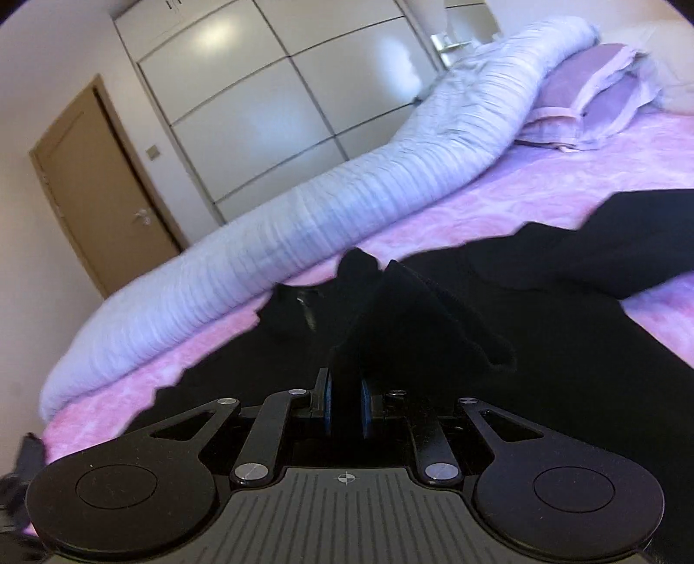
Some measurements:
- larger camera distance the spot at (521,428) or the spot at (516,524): spot at (521,428)
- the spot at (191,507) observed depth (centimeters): 4.3
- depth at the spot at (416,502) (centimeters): 4.9
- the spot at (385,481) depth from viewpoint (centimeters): 5.5
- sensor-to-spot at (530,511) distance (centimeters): 4.2
